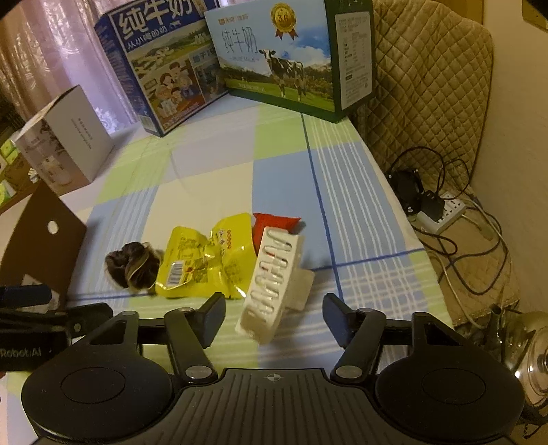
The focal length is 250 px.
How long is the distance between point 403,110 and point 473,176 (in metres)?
0.360

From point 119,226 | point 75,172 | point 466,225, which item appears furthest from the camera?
point 466,225

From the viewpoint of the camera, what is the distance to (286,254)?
0.176 m

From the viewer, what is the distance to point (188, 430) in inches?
1.48

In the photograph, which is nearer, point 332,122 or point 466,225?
point 332,122

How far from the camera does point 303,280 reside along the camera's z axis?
206 mm

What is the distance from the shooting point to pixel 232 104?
455mm

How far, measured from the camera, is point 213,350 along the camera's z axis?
0.665 ft

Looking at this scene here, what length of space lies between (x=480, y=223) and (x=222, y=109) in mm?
709

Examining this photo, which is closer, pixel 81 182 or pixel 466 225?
pixel 81 182

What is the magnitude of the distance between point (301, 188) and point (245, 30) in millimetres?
289

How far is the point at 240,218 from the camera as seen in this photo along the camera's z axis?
24.4 centimetres

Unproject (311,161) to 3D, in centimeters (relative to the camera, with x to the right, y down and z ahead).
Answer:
(4.9, -9.6, 31.2)

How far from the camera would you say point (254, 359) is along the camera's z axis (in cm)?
19.3

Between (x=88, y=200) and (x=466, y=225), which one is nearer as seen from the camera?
(x=88, y=200)

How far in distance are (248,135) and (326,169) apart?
14.8cm

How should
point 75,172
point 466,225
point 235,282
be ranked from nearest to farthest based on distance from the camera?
point 235,282 → point 75,172 → point 466,225

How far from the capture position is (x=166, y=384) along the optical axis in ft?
0.166

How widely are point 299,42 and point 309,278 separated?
30.5 cm

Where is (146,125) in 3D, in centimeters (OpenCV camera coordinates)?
(-25.9, -22.9, 44.2)

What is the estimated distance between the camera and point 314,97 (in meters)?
0.338

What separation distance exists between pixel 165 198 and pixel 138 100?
23.0cm

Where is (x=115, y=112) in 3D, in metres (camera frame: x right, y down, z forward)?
(-0.973, -0.772, 1.231)
